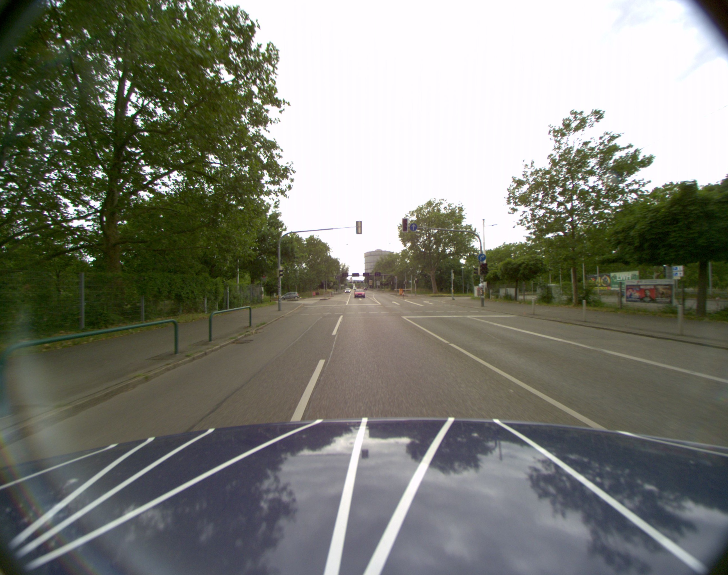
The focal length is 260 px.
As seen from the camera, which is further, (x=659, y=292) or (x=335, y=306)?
(x=335, y=306)

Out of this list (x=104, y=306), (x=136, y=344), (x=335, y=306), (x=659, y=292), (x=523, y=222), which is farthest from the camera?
(x=335, y=306)

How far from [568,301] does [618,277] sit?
121 feet

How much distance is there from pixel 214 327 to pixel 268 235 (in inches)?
559

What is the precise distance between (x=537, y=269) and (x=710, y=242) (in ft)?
35.1

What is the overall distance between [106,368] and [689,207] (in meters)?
18.0

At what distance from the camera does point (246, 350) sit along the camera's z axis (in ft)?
24.3

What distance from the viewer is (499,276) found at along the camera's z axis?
2260cm

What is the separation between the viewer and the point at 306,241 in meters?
66.9

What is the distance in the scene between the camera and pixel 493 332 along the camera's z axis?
9.76 metres

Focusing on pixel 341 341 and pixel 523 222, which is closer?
pixel 341 341

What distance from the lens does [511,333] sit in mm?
9304

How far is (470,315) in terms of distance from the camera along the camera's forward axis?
15391mm

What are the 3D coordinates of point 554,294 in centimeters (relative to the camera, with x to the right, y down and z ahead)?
(1349, 30, 1828)

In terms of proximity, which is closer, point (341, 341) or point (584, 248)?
point (341, 341)

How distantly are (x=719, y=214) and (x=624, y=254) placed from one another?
9.80ft

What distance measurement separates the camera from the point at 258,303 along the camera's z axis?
25808 mm

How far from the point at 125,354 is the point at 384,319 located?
10.5 metres

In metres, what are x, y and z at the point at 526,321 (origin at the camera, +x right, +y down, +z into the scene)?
(8.16, 1.57, 12.95)

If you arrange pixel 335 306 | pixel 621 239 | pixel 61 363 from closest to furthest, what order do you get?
pixel 61 363 < pixel 621 239 < pixel 335 306

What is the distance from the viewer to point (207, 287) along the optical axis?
15551 mm

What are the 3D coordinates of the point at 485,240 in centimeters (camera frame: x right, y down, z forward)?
(1470, -611, 3125)

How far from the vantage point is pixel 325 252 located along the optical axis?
70.1m
